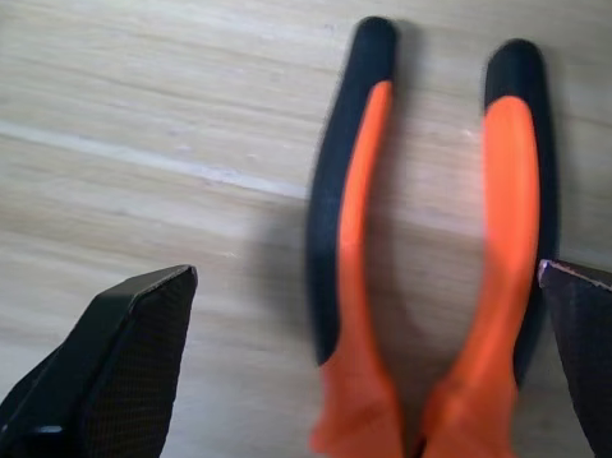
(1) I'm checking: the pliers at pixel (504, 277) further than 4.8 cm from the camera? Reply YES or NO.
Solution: YES.
